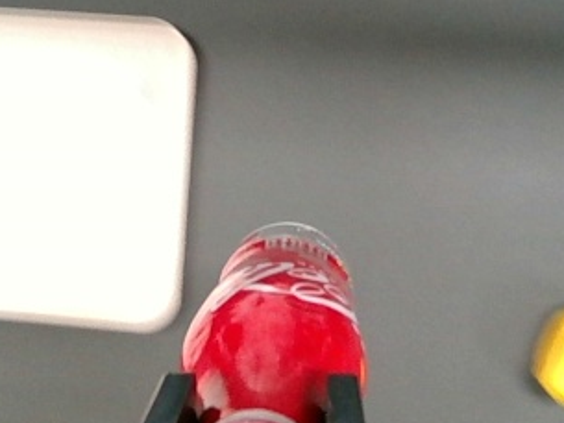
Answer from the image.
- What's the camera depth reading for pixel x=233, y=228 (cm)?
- 62.0 centimeters
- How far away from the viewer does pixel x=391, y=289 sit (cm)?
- 61.6 centimeters
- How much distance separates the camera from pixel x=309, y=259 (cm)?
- 21.0 centimeters
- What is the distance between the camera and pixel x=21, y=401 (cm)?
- 64.6 centimeters
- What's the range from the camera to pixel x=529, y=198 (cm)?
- 60.2 centimeters
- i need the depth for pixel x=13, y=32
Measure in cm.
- 61.7 centimeters
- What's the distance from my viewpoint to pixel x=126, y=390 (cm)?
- 63.9 centimeters
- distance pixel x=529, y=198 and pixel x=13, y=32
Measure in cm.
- 46.8 centimeters
